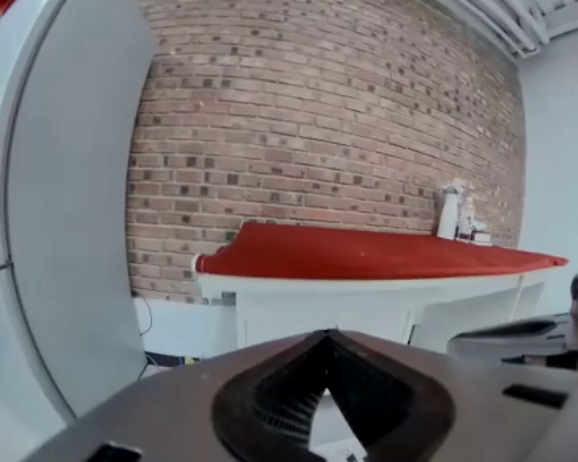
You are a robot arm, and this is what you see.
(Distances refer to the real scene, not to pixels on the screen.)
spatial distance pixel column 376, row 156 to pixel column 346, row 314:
79.0cm
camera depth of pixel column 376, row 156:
83.7cm
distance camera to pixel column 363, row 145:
82.5cm
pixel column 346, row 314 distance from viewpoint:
30.2cm
